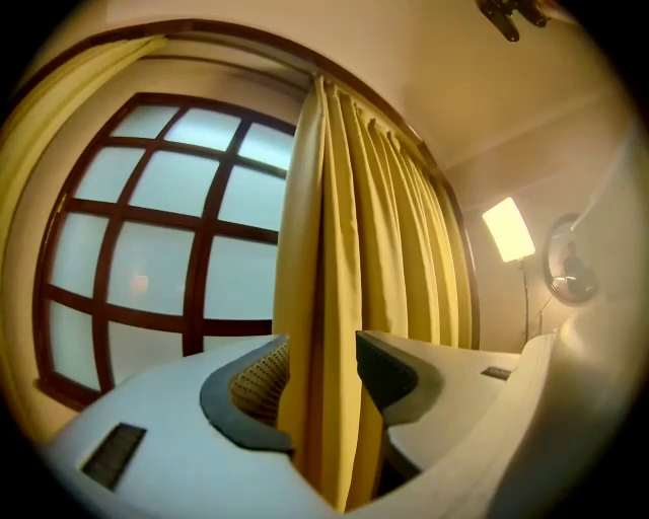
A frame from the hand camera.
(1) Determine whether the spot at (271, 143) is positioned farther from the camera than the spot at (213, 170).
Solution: Yes.
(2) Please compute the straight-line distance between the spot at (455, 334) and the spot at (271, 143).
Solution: Around 52.3 inches.
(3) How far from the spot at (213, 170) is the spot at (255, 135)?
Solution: Around 9.4 inches.
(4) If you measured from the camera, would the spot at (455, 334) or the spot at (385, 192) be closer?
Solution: The spot at (385, 192).
